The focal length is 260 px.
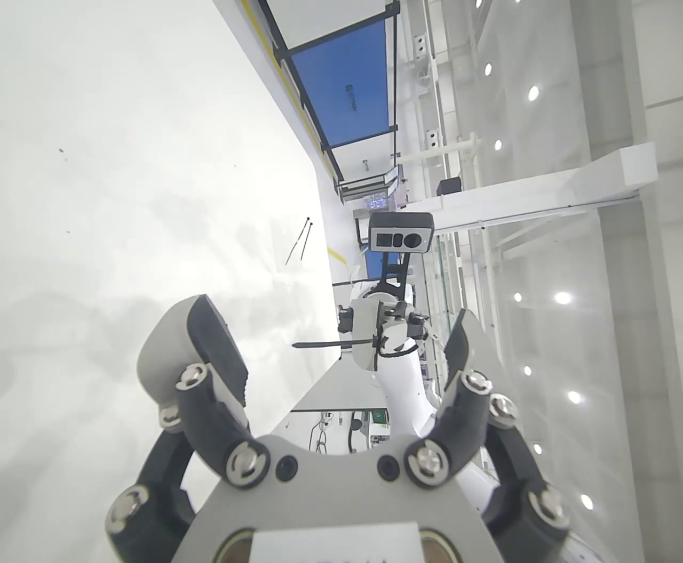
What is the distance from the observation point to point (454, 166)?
13.450 feet

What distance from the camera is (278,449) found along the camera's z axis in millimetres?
64

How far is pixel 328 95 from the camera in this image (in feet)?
7.684

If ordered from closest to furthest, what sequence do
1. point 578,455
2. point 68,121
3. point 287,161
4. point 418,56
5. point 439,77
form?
point 68,121, point 287,161, point 578,455, point 418,56, point 439,77

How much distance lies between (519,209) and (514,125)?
1404mm

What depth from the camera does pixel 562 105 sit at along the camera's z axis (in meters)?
2.657

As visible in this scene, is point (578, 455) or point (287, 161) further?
point (578, 455)

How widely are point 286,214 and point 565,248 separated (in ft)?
12.818

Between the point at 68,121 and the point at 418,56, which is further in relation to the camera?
the point at 418,56

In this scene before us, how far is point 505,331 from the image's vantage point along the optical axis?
405.4 cm

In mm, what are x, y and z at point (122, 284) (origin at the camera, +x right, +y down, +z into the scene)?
(-153, -10, 169)

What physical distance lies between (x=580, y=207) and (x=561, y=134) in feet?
2.985

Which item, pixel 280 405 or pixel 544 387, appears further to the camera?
pixel 544 387

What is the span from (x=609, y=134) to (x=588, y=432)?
3316 millimetres

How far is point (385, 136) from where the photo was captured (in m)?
2.917

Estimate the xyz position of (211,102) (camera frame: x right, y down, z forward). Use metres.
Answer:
(-0.153, -0.236, 0.286)

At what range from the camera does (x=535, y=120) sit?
118.09 inches

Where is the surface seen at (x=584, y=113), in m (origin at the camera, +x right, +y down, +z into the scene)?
(2.608, -1.969, 2.463)

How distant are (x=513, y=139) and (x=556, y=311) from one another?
8.042 feet

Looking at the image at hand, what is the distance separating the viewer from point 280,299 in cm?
39.9

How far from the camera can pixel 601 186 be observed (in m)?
2.281

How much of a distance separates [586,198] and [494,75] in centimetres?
257.5

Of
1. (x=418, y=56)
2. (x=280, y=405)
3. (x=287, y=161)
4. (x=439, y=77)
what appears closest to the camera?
(x=280, y=405)
